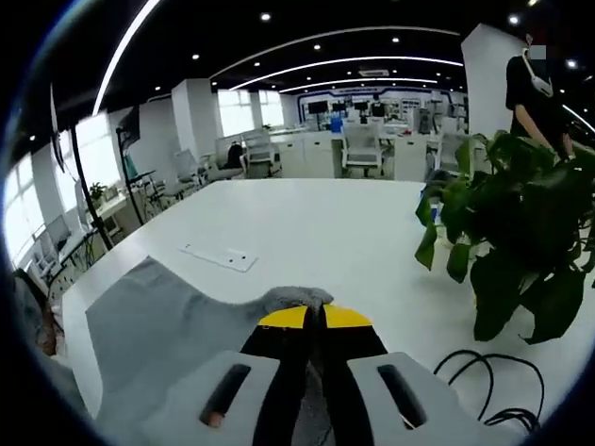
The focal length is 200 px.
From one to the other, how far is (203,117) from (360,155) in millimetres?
3579

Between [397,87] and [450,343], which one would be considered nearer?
[450,343]

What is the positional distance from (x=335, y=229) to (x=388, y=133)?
2281 mm

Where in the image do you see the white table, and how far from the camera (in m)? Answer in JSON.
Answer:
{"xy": [346, 234], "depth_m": 0.496}

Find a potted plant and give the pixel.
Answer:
[515,241]

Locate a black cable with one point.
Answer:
[490,383]

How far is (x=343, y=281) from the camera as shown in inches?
14.28

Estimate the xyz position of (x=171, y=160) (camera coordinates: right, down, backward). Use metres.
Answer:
(-3.234, -1.541, -4.149)

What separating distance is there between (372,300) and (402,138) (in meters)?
2.311

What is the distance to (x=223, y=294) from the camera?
1.223 feet

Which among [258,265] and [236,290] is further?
[258,265]

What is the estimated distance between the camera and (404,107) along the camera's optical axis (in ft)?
16.279

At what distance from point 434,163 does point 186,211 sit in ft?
8.289

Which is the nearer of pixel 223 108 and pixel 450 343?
pixel 450 343

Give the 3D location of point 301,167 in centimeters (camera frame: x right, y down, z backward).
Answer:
(4.9, -77.6, -271.0)

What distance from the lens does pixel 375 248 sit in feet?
1.407

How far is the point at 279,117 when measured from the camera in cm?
622.5

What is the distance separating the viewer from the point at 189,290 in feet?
1.267

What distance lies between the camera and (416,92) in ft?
14.785

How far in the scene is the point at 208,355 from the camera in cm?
25.0

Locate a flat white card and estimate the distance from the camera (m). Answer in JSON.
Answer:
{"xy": [219, 256], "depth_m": 0.494}
